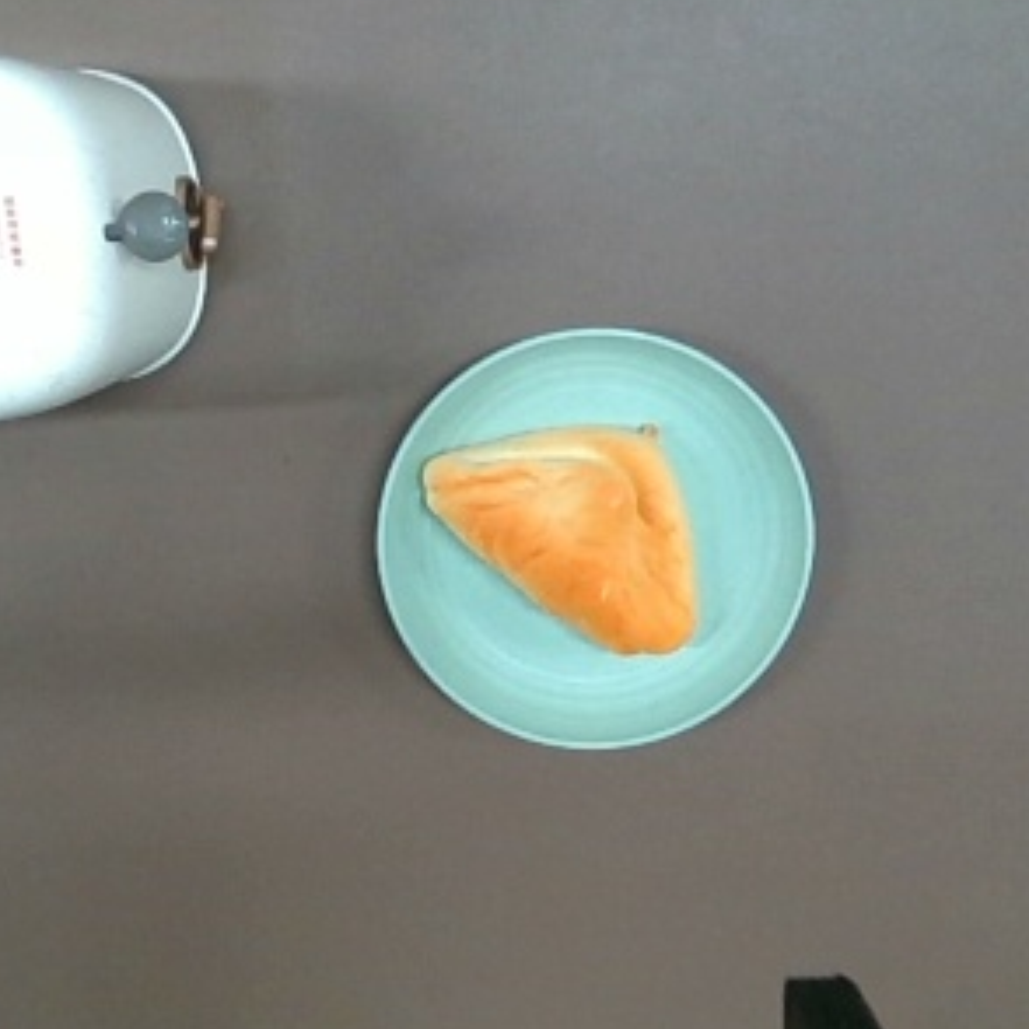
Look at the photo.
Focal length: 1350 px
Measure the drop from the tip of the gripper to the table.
The tool tip's height over the table is 49 centimeters.

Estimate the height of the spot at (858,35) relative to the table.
The spot at (858,35) is 0 centimeters above the table.

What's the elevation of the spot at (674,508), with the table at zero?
Measured up from the table, the spot at (674,508) is at 2 centimeters.

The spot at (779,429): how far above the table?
Relative to the table, the height of the spot at (779,429) is 2 centimeters.

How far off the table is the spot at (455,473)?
The spot at (455,473) is 2 centimeters above the table.

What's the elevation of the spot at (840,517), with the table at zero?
Relative to the table, the height of the spot at (840,517) is 0 centimeters.

